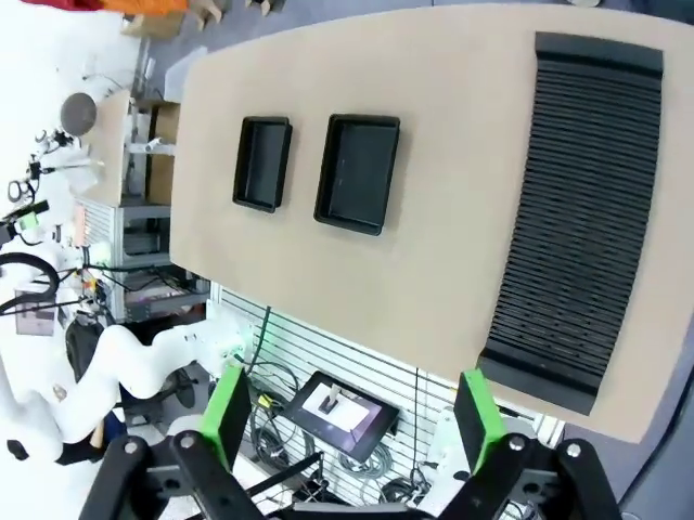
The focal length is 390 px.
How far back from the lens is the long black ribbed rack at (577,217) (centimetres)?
43.2 centimetres
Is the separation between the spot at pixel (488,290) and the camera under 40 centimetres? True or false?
false
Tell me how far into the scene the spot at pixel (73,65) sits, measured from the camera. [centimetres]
242.7 centimetres
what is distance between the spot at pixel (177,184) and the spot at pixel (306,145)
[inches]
19.8 inches
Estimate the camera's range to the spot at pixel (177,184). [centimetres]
101.3 centimetres
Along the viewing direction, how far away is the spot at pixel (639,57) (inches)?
12.7 inches
